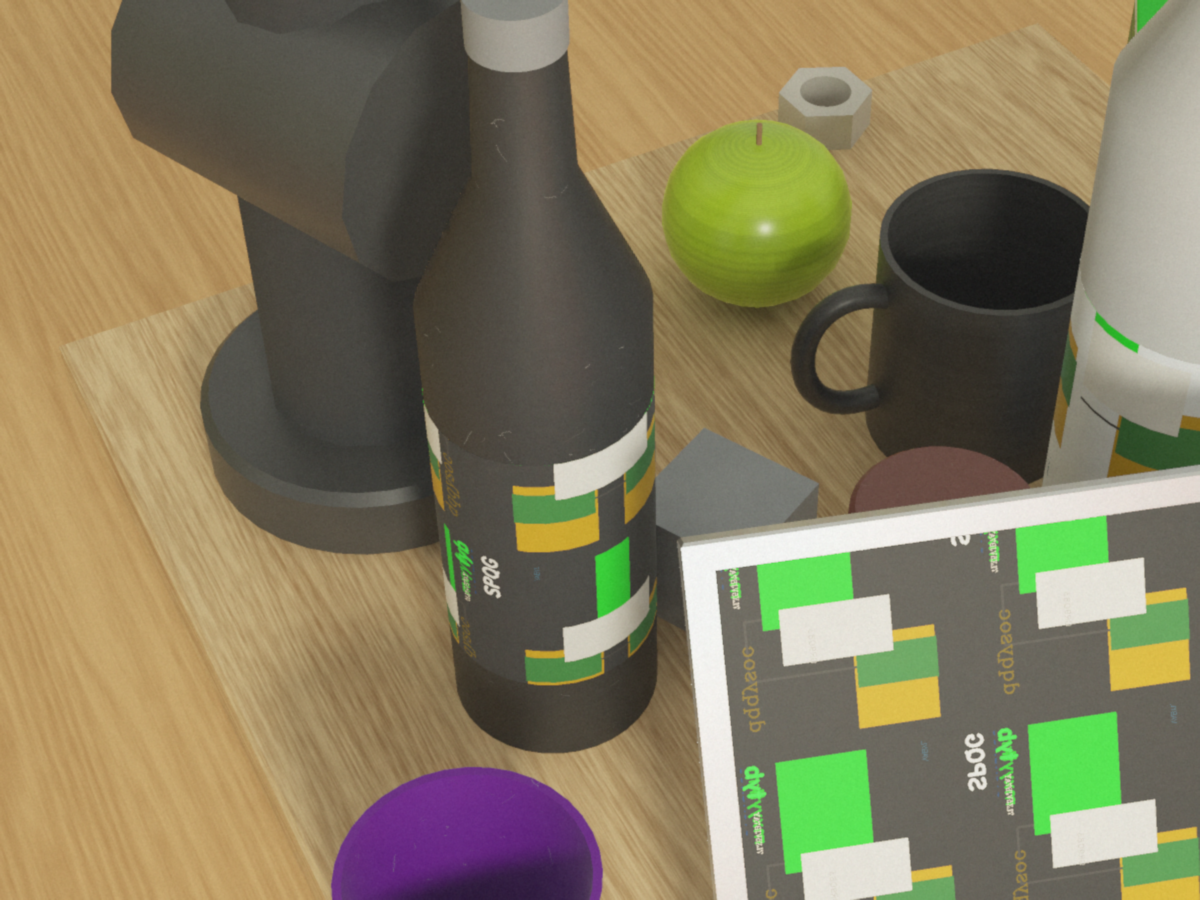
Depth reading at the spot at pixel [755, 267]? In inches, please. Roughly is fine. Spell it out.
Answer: thirty-six inches
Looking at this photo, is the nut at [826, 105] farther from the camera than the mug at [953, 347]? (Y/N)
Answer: Y
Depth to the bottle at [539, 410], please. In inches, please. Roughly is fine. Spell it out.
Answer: twenty-seven inches
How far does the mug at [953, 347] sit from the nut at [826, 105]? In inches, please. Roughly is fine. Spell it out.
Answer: ten inches
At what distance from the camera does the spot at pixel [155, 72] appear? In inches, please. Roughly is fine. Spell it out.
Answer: thirty inches
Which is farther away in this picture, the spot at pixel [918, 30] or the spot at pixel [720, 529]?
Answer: the spot at pixel [918, 30]
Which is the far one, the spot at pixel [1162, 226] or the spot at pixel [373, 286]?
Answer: the spot at pixel [373, 286]
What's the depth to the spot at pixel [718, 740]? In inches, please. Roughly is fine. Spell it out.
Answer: twenty-five inches
